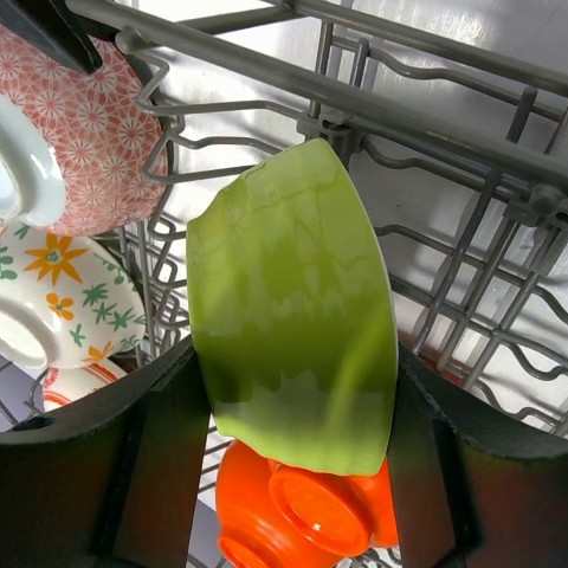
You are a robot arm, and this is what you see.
Operator: Does hugging the right side of the frame give more or less clearance from the flowered bowl @ (58, 307) than hugging the left side?
Robot: More.
Operator: Should a rope on the pinkish patterned bowl @ (49, 144) be pulled rightwards to centre it in the frame?
Robot: Yes.
Operator: Suppose I mirror this picture across its horizontal axis. Would the flowered bowl @ (58, 307) then appear on the left or right?
Robot: Left.
